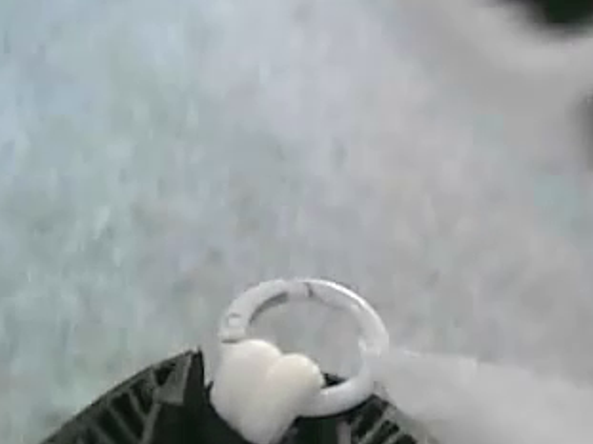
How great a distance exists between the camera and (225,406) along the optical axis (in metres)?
0.119

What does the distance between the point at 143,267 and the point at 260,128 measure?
0.115 metres

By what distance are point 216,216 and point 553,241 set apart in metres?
0.168

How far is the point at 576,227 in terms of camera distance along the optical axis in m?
0.434

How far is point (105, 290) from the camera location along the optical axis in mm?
333

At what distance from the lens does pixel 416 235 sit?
398 millimetres

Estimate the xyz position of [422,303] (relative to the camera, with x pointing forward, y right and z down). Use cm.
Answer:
(36.5, 5.4, 3.5)

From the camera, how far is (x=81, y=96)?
41.9 cm

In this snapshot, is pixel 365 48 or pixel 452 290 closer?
pixel 452 290

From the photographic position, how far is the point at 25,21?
0.455 m

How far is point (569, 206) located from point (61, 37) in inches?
11.03

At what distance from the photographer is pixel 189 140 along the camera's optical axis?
411 millimetres

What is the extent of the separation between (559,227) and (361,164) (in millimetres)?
105

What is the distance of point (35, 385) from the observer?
0.296 m

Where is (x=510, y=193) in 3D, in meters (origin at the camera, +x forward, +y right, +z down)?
(0.443, 0.110, -0.015)

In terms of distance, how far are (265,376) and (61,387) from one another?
19.8 cm

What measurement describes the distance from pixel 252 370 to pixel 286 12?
43.3cm

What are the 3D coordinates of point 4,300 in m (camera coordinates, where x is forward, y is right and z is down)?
(0.320, -0.108, 0.029)

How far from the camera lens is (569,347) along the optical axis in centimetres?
37.0
